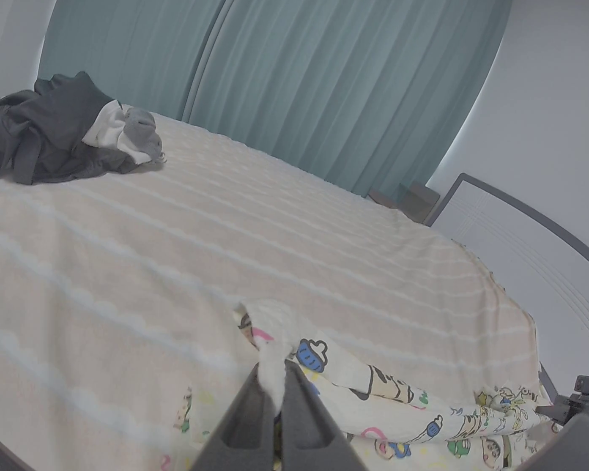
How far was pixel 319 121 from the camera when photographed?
1303 millimetres

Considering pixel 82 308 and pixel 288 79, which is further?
pixel 288 79

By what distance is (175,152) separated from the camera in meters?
0.556

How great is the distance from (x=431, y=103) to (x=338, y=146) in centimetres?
75.7

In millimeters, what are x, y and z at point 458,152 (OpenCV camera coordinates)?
(1147, -586, 1289)

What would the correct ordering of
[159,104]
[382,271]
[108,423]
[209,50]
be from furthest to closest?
[159,104]
[209,50]
[382,271]
[108,423]

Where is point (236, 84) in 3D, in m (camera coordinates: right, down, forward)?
(-0.334, -0.922, 1.161)

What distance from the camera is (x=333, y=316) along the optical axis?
0.281m

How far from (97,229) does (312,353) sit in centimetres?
28.9

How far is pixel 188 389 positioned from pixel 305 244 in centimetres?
32.5

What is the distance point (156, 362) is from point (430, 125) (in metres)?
1.854

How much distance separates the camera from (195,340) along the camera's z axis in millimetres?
167

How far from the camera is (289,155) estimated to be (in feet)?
4.593

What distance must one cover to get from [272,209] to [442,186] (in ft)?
4.543

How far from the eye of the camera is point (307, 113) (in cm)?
127.5

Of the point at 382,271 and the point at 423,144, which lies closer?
the point at 382,271

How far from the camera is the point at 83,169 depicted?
28.0 cm

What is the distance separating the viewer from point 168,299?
0.622 ft

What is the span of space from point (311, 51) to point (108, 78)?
1364 millimetres

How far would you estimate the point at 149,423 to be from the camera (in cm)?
9.7

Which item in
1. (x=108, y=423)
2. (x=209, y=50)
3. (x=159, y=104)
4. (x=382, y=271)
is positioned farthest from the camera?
(x=159, y=104)

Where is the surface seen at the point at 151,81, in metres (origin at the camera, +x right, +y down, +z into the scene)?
(-0.892, -1.014, 1.074)

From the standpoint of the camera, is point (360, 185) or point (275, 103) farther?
point (360, 185)
